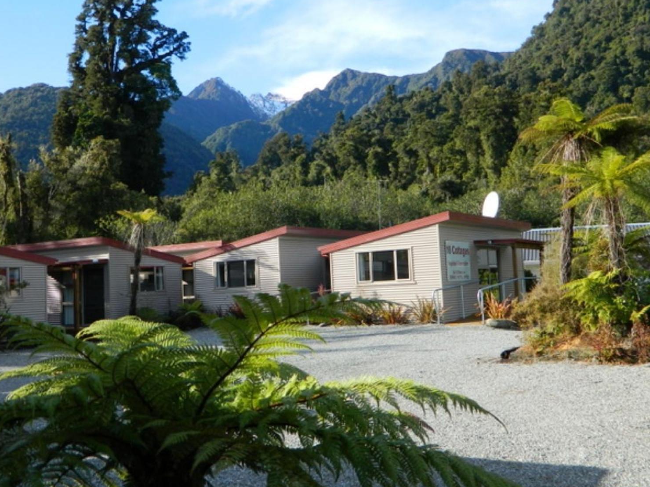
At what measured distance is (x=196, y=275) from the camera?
2336 cm

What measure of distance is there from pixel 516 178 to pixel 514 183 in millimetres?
660

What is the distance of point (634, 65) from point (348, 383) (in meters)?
60.4

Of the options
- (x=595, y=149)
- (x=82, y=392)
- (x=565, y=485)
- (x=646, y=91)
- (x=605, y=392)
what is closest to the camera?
(x=82, y=392)

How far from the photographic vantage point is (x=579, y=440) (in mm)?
5953

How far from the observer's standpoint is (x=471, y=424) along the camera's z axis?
668cm

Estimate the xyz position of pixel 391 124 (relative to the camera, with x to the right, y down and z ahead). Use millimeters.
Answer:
(5886, -10594, 63070)

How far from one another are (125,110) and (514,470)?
144 ft

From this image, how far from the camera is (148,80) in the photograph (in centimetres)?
4716

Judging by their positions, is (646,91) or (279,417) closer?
(279,417)

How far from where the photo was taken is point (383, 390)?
2.85m

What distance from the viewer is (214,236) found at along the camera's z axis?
31.6 m

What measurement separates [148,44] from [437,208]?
2321cm

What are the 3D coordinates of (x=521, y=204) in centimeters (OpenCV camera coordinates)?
(1134, -227, 4143)

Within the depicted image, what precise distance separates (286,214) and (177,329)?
97.4 feet

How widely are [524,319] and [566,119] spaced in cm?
410

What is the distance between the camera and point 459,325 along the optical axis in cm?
1703

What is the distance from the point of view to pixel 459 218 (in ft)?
61.7

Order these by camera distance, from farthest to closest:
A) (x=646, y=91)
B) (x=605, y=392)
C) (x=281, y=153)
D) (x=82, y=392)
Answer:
(x=281, y=153) > (x=646, y=91) > (x=605, y=392) > (x=82, y=392)

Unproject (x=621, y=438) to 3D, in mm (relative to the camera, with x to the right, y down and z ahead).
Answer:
(2437, 1608, 5991)

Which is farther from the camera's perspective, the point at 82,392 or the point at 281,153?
the point at 281,153

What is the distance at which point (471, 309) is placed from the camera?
19.4 m

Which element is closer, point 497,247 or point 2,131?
point 497,247
